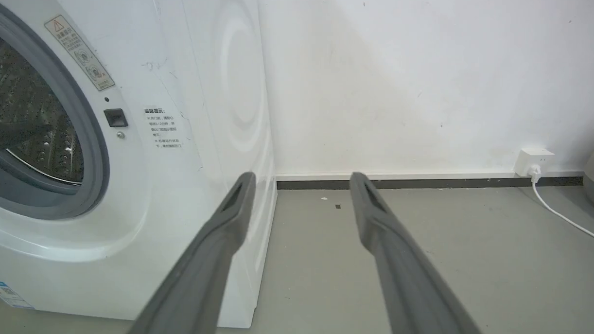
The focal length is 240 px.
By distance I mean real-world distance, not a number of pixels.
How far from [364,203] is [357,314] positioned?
557 mm

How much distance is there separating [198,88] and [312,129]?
0.54m

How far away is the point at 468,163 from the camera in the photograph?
2.737 ft

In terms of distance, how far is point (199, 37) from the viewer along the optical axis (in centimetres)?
28.2

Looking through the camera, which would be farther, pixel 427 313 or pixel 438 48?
pixel 438 48

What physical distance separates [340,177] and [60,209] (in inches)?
29.19

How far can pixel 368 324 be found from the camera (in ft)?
1.69

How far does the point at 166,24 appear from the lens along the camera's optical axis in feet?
0.72

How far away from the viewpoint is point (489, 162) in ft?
2.72

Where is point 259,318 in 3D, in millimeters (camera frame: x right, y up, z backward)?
(-85, -343, -536)

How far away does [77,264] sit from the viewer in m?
0.41

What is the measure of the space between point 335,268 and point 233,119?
46.9cm

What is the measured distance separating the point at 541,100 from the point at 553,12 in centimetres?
25.2

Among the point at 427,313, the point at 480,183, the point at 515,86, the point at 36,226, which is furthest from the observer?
the point at 480,183

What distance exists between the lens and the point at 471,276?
58.7 centimetres

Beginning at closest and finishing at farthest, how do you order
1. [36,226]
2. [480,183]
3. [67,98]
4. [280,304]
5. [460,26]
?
[67,98] → [36,226] → [280,304] → [460,26] → [480,183]

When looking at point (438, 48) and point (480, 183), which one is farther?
point (480, 183)

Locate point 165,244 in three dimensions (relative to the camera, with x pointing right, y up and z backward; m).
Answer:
(-0.203, -0.119, -0.364)

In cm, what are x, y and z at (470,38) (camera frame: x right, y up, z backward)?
(48.2, 35.8, -64.1)

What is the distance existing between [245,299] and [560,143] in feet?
3.65

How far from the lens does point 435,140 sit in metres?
0.80

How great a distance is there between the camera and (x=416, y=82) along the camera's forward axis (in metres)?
0.71

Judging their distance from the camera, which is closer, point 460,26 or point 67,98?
point 67,98
